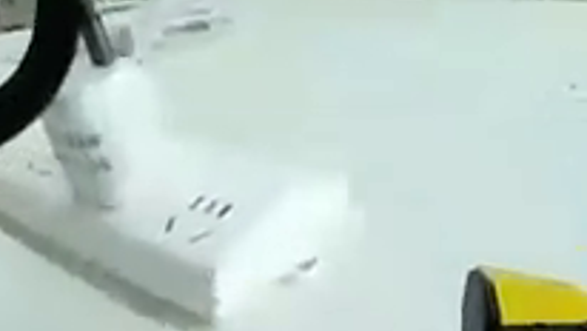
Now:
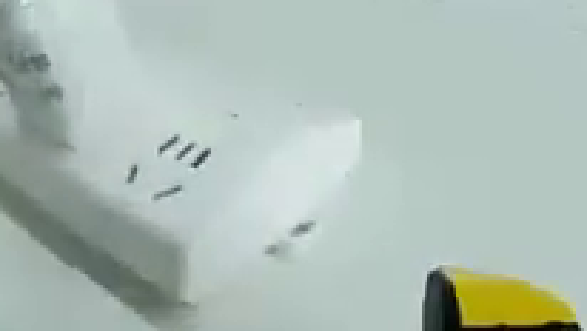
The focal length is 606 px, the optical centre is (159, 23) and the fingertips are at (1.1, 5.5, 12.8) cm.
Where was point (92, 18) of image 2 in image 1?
[134, 102]
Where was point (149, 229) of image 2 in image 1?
[183, 267]
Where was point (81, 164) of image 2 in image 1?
[125, 221]
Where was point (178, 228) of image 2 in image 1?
[207, 263]
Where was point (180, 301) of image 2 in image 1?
[207, 323]
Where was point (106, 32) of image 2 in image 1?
[146, 114]
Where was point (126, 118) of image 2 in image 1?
[162, 184]
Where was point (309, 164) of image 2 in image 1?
[311, 210]
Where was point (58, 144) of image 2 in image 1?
[106, 206]
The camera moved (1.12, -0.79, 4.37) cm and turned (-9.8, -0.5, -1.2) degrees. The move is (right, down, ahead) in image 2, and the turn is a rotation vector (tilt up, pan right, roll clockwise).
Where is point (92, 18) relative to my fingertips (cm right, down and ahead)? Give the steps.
In image 1: (134, 102)
Lens distortion: small
Without the rotation = (134, 102) rotated by (9.8, 0.5, 1.2) degrees = (139, -3)
Parallax in x = 139 - 92 = 47 px
Pixels from centre = 139 - 159 = -20 px
Depth = (focal length * move right - pixels from centre * move ahead) / parallax = (606 * 1.12 - (-20) * 4.37) / 47 = (678.72 - (-87.4)) / 47 = 766.12 / 47 = 16.3 cm
Right of the camera = (x - centre x) * depth / focal length = (92 - 159) * 16.3 / 606 = -1.8 cm
Down from the camera = (y - centre y) * depth / focal length = (18 - 23) * 16.3 / 606 = -0.1 cm
From the fingertips = (right, down, depth) - fingertips = (-1.8, -0.1, 16.3) - (1.1, 5.5, 12.8) = (-2.9, -5.6, 3.5) cm
If I closed now, would that point be between the fingertips? no
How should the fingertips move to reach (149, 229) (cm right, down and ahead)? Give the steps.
In image 1: (183, 267)
Lens distortion: too large to triangulate
Depth ≈ 14.7 cm
Right of the camera ≈ -0.3 cm
Down from the camera ≈ 5.2 cm
From the fingertips = (right, down, depth) - fingertips = (-0.3, 5.2, 14.7) - (1.1, 5.5, 12.8) = (-1.4, -0.3, 1.9) cm
If I closed now, would that point be between the fingertips? no
